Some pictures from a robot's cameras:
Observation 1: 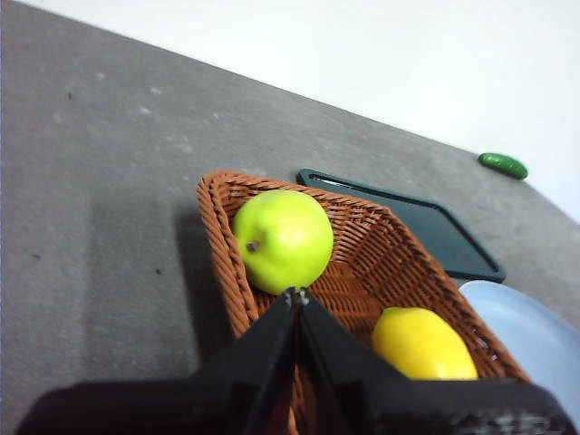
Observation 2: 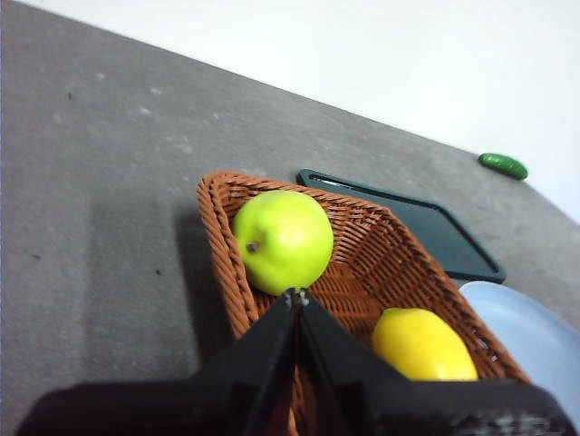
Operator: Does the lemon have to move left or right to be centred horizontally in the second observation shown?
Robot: left
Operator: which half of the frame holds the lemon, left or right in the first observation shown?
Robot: right
